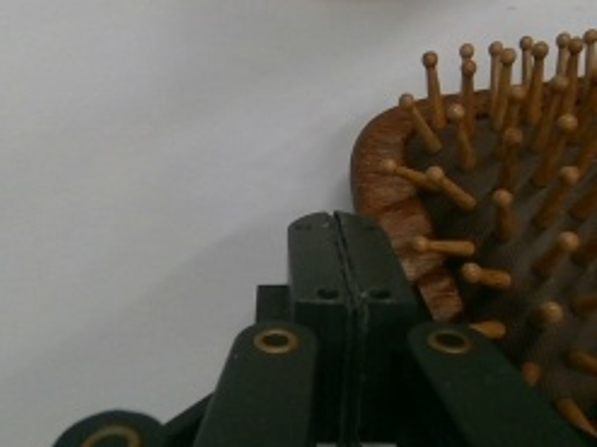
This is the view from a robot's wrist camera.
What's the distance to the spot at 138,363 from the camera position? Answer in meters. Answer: The camera is 0.104 m from the spot at 138,363.
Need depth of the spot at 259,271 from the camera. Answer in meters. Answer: Estimated at 0.116 m.
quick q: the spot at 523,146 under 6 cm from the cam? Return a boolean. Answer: false
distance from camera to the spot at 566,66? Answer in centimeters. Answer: That's 10.1 cm.
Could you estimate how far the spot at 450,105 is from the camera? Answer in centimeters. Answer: 10.6 cm.
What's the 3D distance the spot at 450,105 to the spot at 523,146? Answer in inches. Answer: Approximately 0.6 in.
